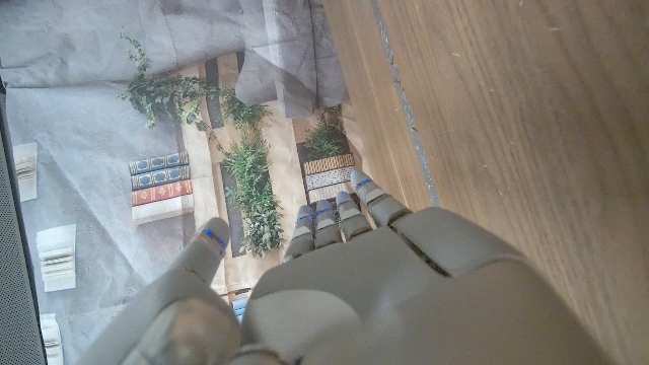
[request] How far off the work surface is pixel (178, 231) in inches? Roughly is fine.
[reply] 18 inches.
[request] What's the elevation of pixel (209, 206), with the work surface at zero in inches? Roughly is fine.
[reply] 15 inches.
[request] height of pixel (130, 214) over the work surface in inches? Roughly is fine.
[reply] 22 inches.
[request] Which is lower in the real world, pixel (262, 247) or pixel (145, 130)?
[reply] Pixel (262, 247).
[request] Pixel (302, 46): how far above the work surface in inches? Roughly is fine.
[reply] 3 inches.
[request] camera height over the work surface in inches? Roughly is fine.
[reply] 5 inches.
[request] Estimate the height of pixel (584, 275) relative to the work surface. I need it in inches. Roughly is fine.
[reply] 0 inches.
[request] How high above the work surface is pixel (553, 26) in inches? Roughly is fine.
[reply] 0 inches.
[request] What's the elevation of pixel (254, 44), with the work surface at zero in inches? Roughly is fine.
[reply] 7 inches.
